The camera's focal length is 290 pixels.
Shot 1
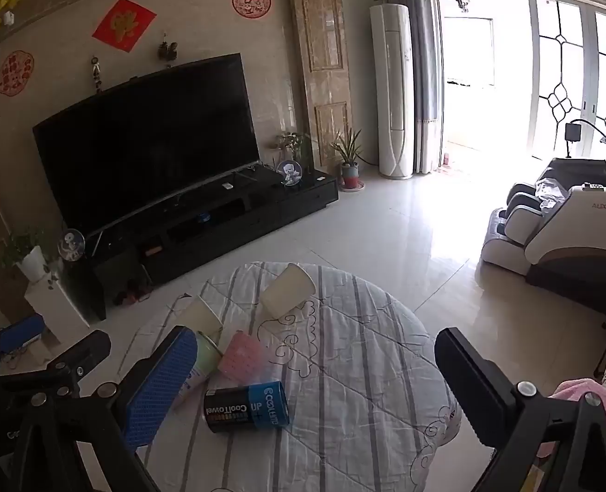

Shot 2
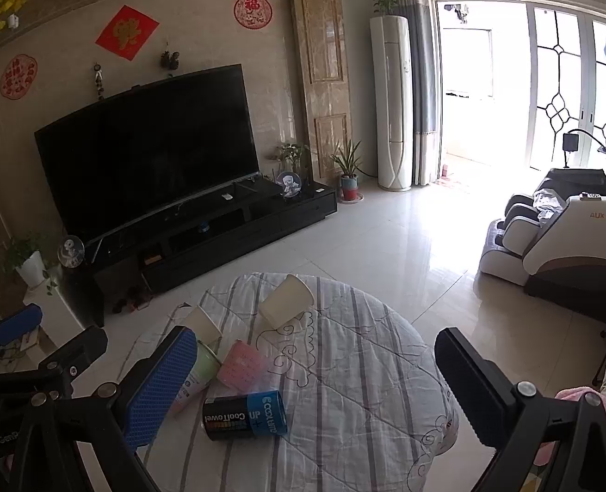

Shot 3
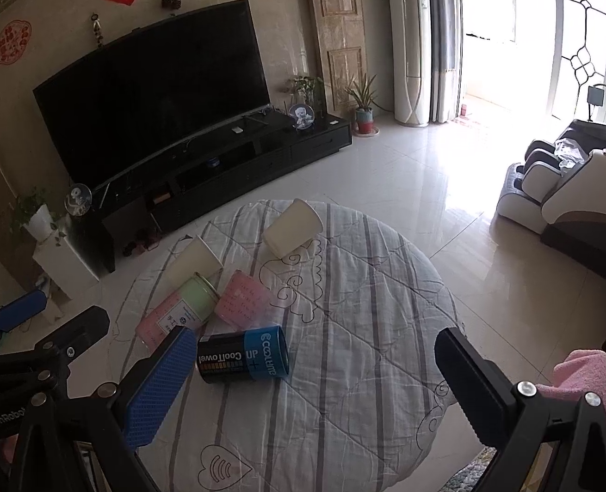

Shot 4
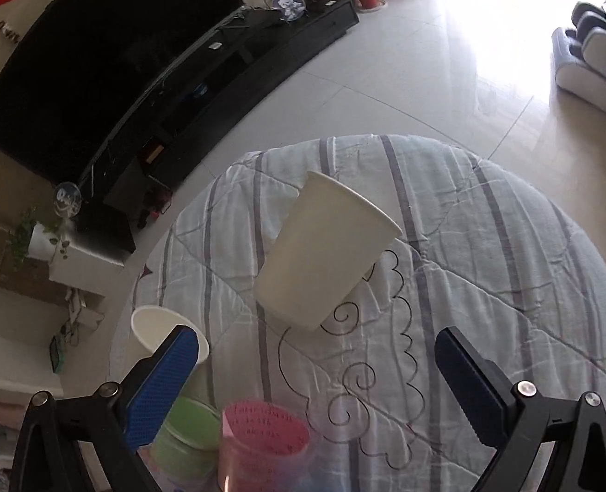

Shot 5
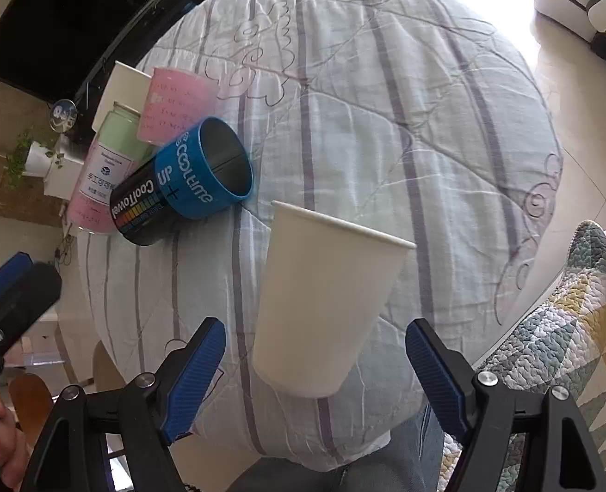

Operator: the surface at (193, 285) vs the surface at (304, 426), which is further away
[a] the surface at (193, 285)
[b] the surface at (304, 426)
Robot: [a]
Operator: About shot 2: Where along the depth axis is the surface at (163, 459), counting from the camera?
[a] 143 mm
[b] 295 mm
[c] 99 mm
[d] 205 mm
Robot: [b]
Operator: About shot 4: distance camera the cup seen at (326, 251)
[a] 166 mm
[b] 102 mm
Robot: [a]
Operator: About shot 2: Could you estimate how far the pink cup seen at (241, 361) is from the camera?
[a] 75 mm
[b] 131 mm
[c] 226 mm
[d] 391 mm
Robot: [d]
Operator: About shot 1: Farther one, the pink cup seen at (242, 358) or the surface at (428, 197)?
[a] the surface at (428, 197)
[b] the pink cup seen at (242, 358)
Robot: [a]
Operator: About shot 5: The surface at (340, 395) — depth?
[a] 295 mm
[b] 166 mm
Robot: [b]
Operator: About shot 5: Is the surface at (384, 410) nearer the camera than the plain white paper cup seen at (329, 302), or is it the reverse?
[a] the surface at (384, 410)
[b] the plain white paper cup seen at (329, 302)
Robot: [b]
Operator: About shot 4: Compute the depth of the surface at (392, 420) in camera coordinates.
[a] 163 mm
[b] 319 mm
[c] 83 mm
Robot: [a]
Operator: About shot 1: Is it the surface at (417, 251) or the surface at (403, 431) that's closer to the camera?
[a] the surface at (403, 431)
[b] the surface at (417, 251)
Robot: [a]
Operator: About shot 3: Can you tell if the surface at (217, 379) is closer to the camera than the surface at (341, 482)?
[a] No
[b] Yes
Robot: [a]
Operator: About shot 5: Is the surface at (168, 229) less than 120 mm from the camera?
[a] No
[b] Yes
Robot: [a]
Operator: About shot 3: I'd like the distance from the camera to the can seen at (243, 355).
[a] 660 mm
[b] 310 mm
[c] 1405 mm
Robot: [b]
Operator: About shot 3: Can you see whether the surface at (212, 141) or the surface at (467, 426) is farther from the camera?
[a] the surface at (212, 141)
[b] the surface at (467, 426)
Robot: [a]
